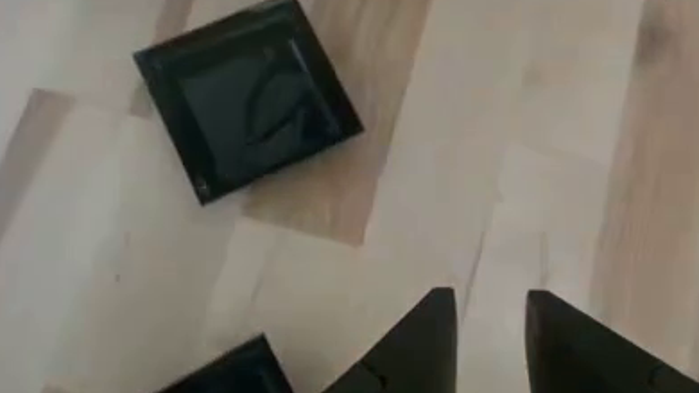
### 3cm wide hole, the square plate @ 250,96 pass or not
no

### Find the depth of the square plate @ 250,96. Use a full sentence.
The depth of the square plate @ 250,96 is 21.4cm.

